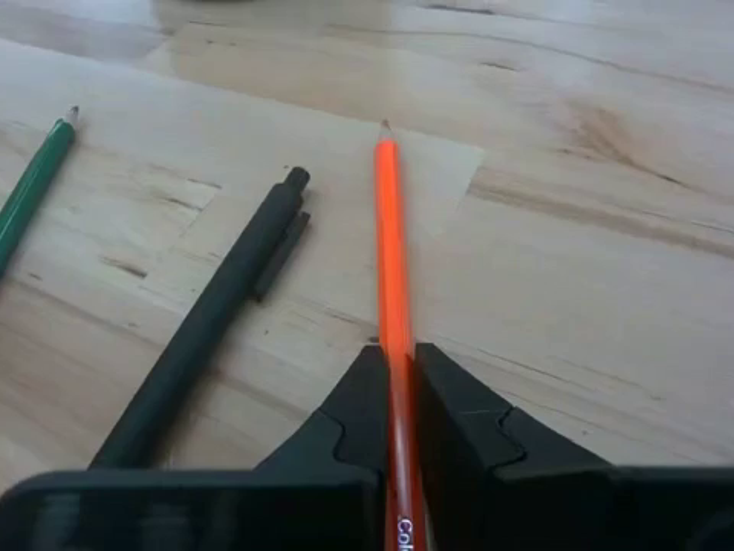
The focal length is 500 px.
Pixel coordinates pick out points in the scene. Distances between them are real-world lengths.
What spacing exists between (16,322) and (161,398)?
5.7cm

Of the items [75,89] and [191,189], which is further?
[75,89]

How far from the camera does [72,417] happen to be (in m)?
0.114

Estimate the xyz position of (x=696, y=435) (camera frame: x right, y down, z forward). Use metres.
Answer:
(0.067, 0.033, 0.103)

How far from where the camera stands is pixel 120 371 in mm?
120

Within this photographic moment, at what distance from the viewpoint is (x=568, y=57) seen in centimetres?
18.1

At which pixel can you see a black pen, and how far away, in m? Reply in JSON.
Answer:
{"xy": [210, 331], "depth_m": 0.117}

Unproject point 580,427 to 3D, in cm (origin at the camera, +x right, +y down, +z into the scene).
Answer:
(4.5, 3.2, 10.5)

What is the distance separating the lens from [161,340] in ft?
0.407

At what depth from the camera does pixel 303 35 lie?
203 millimetres

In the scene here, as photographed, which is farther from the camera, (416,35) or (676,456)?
(416,35)

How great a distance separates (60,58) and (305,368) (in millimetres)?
189

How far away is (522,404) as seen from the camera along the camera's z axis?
10.9 centimetres

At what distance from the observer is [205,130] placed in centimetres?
17.2

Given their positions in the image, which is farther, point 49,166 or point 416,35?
point 416,35

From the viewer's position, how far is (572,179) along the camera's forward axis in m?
0.146

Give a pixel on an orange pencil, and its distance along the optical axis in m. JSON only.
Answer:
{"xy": [386, 244], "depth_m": 0.130}

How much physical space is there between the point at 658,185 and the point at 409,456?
0.348 feet

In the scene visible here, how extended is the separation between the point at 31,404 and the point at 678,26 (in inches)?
9.54
